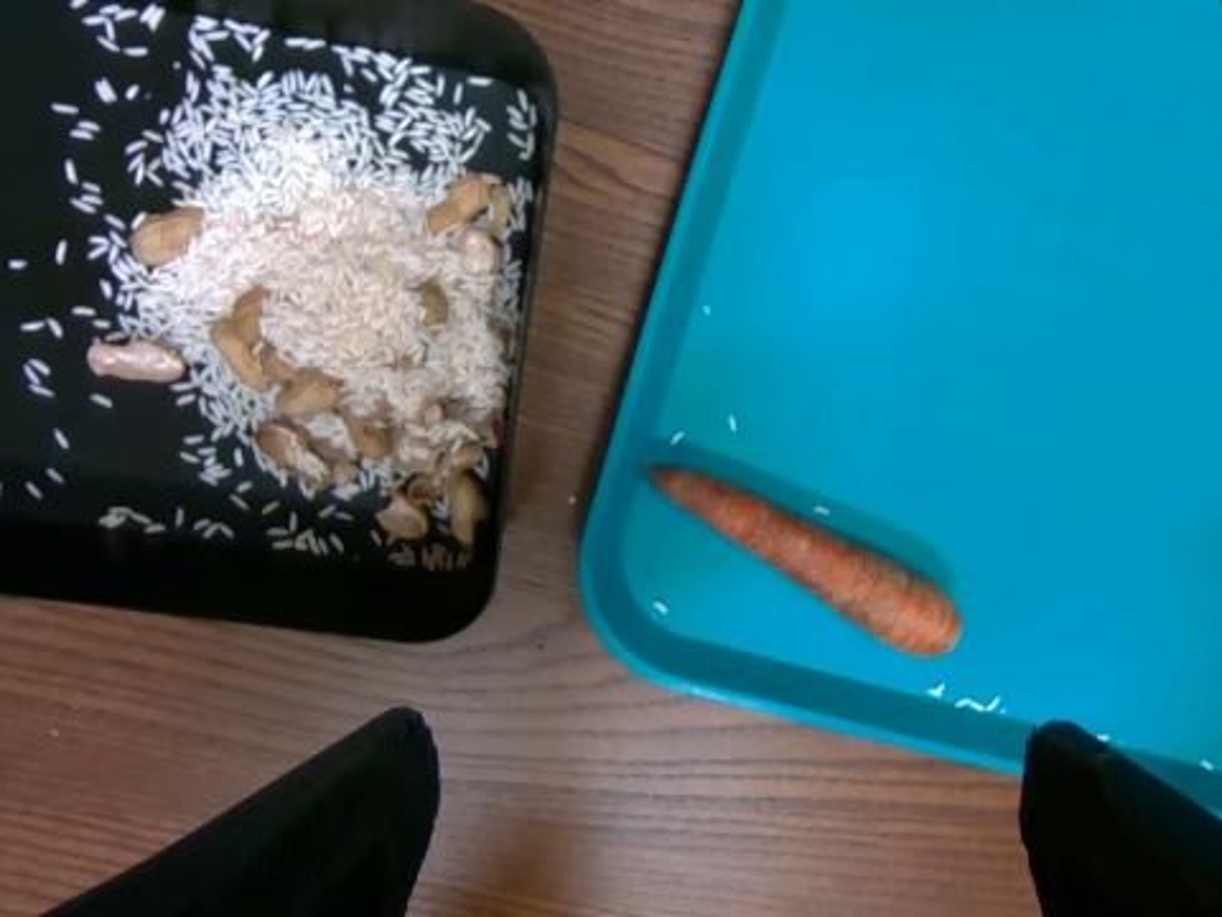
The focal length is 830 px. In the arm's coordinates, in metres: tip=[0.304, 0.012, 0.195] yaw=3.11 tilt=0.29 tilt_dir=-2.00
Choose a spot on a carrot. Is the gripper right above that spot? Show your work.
Carrot: pixel (859, 582)
Going straight down, the gripper lands at: (664, 451)
Offset right in the picture ≈ 0.065 m
Offset up in the picture ≈ -0.042 m
Picture right, in the arm's axes = (cos(yaw), sin(yaw)) = (cos(3.11), sin(3.11)) = (-1.000, 0.032)
Picture up, in the arm's axes = (-sin(yaw), cos(yaw)) = (-0.032, -1.000)
Move = offset right · picture right + offset up · picture up = 0.065 · (-1.000, 0.032) + (-0.042) · (-0.032, -1.000) = (-0.064, 0.044) m
Target = tip + move = (0.304, 0.012) + (-0.064, 0.044) = (0.240, 0.056) m
Distance to move = √((-0.064)² + 0.044²) = 0.078 m
Lined up (within 0.02 m)? 0.078 ≥ 0.02, so no
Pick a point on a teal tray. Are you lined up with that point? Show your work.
Teal tray: pixel (1101, 301)
Going straight down, the gripper lands at: (664, 451)
Offset right in the picture ≈ 0.155 m
Offset up in the picture ≈ 0.054 m
Picture right, in the arm's axes = (cos(yaw), sin(yaw)) = (cos(3.11), sin(3.11)) = (-1.000, 0.032)
Picture up, in the arm's axes = (-sin(yaw), cos(yaw)) = (-0.032, -1.000)
Move = offset right · picture right + offset up · picture up = 0.155 · (-1.000, 0.032) + 0.054 · (-0.032, -1.000) = (-0.157, -0.049) m
Target = tip + move = (0.304, 0.012) + (-0.157, -0.049) = (0.147, -0.037) m
Distance to move = √((-0.157)² + (-0.049)²) = 0.164 m
Lined up (within 0.02 m)? 0.164 ≥ 0.02, so no
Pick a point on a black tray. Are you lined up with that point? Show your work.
Black tray: pixel (21, 546)
Going straight down, the gripper lands at: (664, 451)
Offset right in the picture ≈ -0.213 m
Offset up in the picture ≈ -0.030 m
Picture right, in the arm's axes = (cos(yaw), sin(yaw)) = (cos(3.11), sin(3.11)) = (-1.000, 0.032)
Picture up, in the arm's axes = (-sin(yaw), cos(yaw)) = (-0.032, -1.000)
Move = offset right · picture right + offset up · picture up = -0.213 · (-1.000, 0.032) + (-0.030) · (-0.032, -1.000) = (0.214, 0.023) m
Target = tip + move = (0.304, 0.012) + (0.214, 0.023) = (0.518, 0.035) m
Distance to move = √(0.214² + 0.023²) = 0.215 m
Lined up (within 0.02 m)? 0.215 ≥ 0.02, so no
